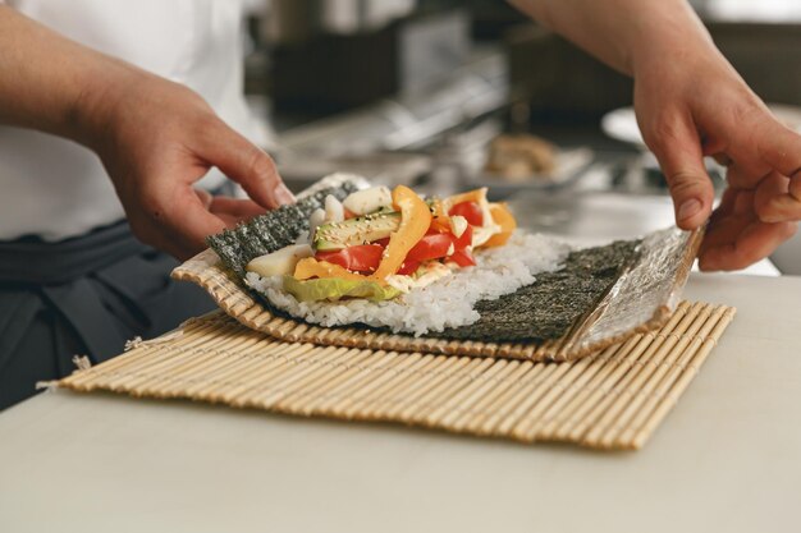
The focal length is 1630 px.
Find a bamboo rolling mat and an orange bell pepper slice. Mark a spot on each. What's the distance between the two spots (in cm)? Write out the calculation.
Bamboo rolling mat: pixel (426, 378), depth ≈ 64.9 cm
Orange bell pepper slice: pixel (393, 249), depth ≈ 72.1 cm
Gap in the image plane ≈ 5.4 cm
Depth gap = 72.1 − 64.9 = 7.2 cm
Straight-line distance = √(gap in the image plane² + depth gap²) = √(5.4² + 7.2²) = 9.0 cm
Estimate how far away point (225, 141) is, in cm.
75.2
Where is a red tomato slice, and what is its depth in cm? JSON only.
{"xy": [355, 257], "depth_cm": 72.2}
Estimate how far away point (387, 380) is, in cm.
65.0
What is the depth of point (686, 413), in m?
0.63
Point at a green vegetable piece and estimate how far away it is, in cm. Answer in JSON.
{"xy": [337, 289], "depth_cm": 70.6}
